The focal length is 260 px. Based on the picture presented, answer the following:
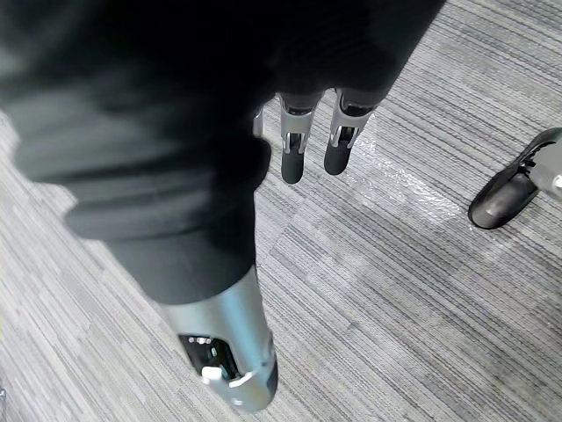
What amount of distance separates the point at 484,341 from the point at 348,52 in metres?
0.651

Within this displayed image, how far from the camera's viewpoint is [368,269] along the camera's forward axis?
58.1cm

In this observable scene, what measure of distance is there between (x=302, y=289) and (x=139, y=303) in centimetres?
50.6

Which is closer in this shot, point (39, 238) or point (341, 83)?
point (341, 83)

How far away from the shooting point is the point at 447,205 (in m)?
0.524

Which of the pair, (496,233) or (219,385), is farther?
(496,233)

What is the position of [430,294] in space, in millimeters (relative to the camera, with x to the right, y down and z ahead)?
(316, 152, 544)

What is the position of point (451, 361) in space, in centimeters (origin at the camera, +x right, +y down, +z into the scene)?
(35.4, 28.7, 53.5)

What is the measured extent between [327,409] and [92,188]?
0.749 meters

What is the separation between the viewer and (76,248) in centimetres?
90.3

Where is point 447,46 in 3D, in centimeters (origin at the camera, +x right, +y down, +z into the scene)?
(33.4, -33.7, 51.8)

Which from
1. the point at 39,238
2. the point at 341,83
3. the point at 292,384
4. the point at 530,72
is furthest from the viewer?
the point at 39,238

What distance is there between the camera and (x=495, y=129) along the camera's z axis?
493 millimetres

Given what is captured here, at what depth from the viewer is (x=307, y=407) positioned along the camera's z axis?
638mm

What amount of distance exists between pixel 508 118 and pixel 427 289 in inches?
13.91

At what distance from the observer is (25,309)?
1134 millimetres

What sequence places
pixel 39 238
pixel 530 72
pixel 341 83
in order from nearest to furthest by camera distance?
1. pixel 341 83
2. pixel 530 72
3. pixel 39 238

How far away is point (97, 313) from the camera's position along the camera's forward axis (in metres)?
0.893

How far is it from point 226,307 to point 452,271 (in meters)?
0.600

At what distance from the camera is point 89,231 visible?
0.050 metres

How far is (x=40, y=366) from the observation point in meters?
1.135

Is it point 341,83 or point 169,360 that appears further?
point 169,360

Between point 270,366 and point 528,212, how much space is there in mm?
598
